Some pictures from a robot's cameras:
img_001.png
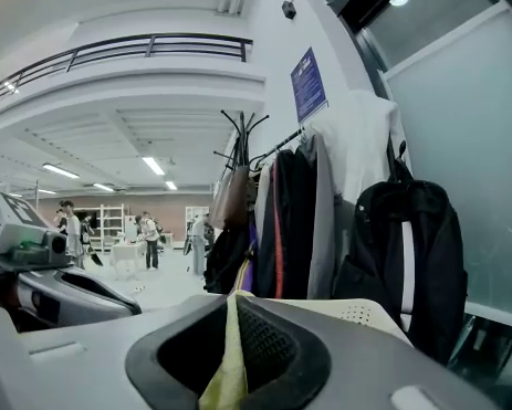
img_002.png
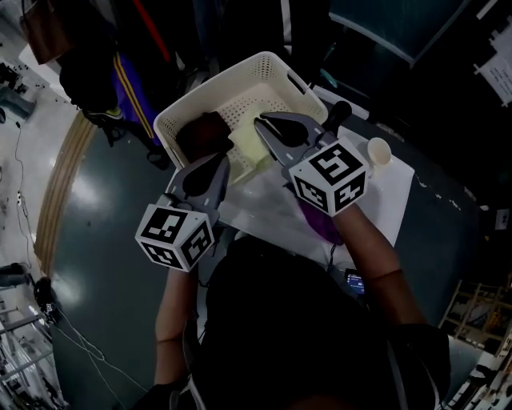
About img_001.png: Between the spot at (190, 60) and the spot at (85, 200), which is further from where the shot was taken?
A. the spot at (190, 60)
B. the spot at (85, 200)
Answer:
B
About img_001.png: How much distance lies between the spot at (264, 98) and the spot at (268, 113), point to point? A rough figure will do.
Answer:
1 foot
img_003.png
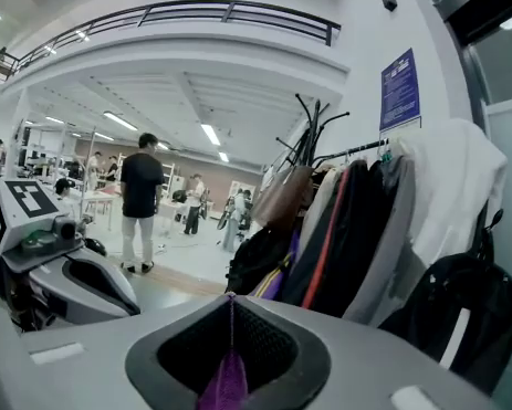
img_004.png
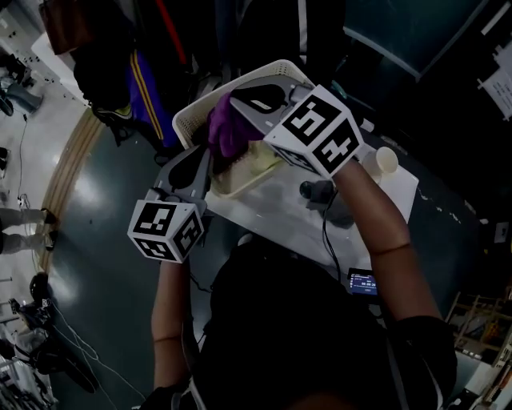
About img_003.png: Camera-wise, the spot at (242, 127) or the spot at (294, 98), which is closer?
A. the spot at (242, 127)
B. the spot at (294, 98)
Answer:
B
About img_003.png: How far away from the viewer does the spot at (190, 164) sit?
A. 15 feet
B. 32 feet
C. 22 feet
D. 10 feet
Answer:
A
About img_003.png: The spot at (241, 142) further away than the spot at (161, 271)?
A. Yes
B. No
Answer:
A
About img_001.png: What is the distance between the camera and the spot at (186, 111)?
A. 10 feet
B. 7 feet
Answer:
B
